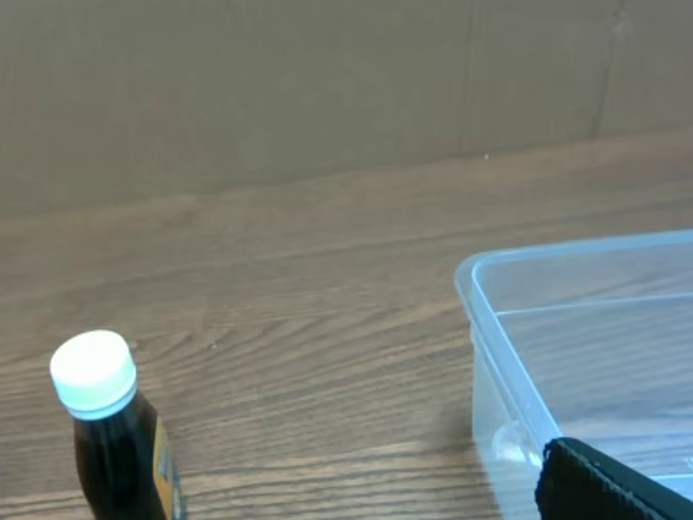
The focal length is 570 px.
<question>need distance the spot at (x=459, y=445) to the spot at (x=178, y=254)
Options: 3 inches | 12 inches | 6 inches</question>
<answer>12 inches</answer>
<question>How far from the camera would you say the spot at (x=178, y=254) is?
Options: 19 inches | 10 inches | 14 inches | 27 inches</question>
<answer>19 inches</answer>
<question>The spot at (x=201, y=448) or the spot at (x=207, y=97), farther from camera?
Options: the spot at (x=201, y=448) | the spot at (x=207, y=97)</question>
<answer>the spot at (x=207, y=97)</answer>
